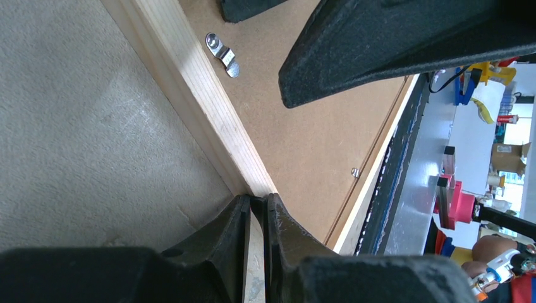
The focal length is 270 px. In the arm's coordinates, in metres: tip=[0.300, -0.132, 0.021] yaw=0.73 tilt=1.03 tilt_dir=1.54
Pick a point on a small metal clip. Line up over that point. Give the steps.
Small metal clip: at (220, 50)
Where the gripper would land: (239, 194)
Offset right in the picture ≈ -0.020 m
Offset up in the picture ≈ 0.075 m
Picture right, in the arm's axes = (cos(yaw), sin(yaw)) = (cos(0.73), sin(0.73)) = (0.745, 0.667)
Picture up, in the arm's axes = (-sin(yaw), cos(yaw)) = (-0.667, 0.745)
Move = offset right * picture right + offset up * picture up = -0.020 * (0.745, 0.667) + 0.075 * (-0.667, 0.745) = (-0.065, 0.043) m
Target = tip + move = (0.300, -0.132) + (-0.065, 0.043) = (0.235, -0.089) m
Length of the move = sqrt((-0.065)^2 + 0.043^2) = 0.078 m
Lined up to begin with (within 0.02 m)? 0.078 >= 0.02, so no
